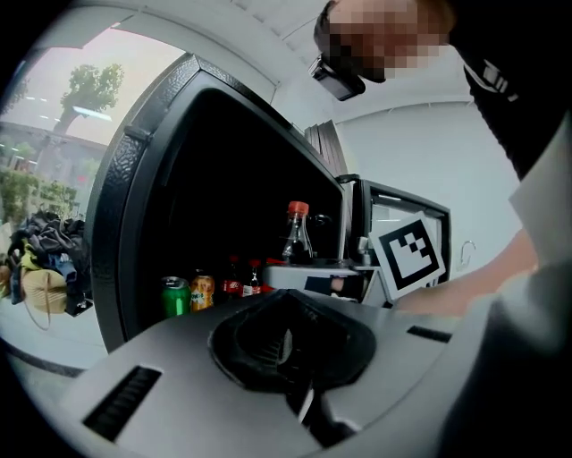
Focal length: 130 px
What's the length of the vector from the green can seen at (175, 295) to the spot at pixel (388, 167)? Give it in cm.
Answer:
182.9 centimeters
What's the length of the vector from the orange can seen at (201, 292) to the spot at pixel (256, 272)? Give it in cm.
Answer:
13.5 centimeters
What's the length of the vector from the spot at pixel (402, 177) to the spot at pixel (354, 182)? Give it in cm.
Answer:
137.5 centimeters
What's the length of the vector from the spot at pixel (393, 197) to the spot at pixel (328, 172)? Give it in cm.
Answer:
17.5 centimeters
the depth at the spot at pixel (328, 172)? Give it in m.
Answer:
0.246 meters
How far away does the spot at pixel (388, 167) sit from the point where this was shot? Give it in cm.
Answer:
120.6 centimeters
